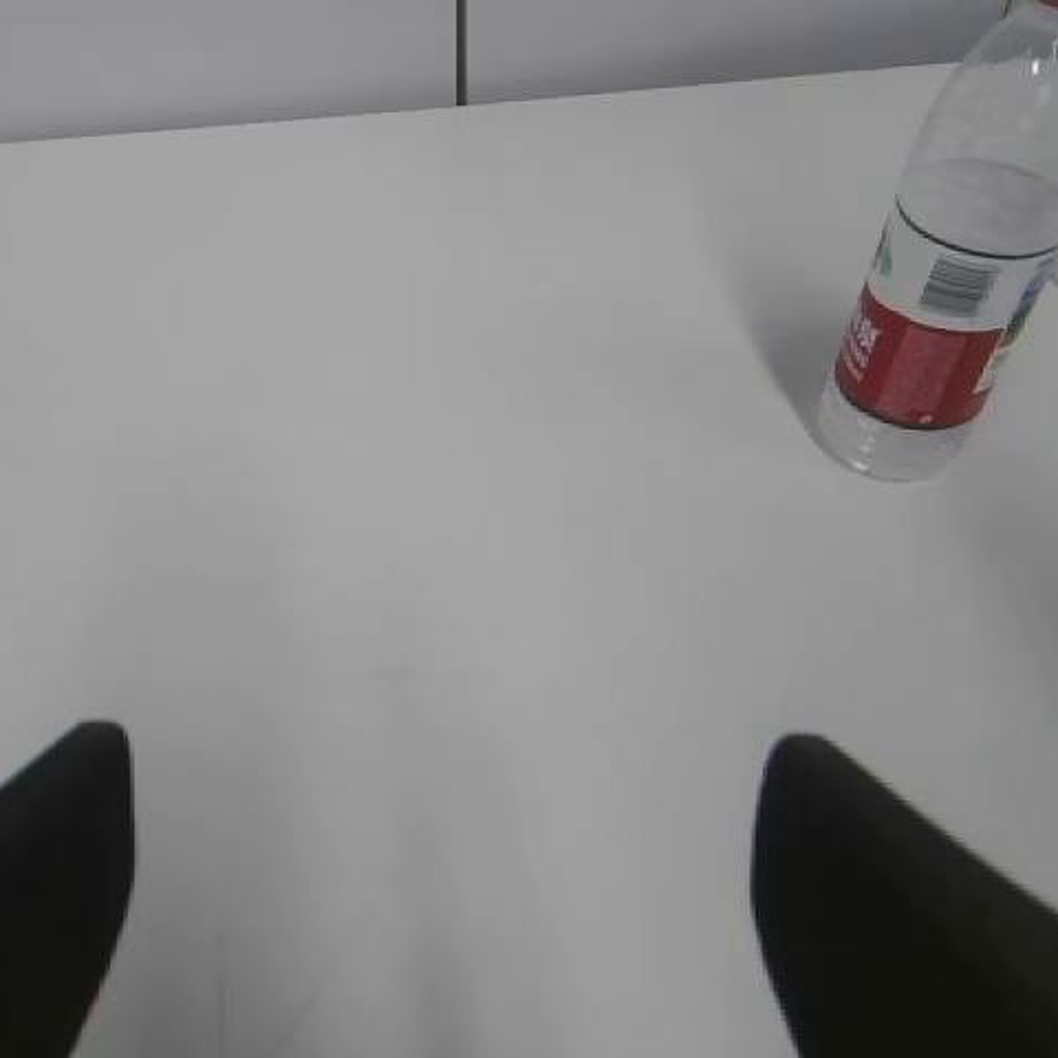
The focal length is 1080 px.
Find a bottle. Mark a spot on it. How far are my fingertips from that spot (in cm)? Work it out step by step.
Where the fingertips would meet: pixel (454, 776), depth ≈ 12.0 cm
Bottle: pixel (1003, 166), depth ≈ 36.5 cm
Ahead = object depth - fingertip depth = 36.5 - 12.0 = 24.5 cm
Right of the fingertips ≈ 18.8 cm
Down from the fingertips ≈ -14.0 cm
Total distance = √(ahead² + right² + down²) = √(24.5² + 18.8² + (-14.0)²) = 33.9 cm
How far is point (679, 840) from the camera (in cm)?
36.1
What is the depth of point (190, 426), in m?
0.50
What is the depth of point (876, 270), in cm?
42.2
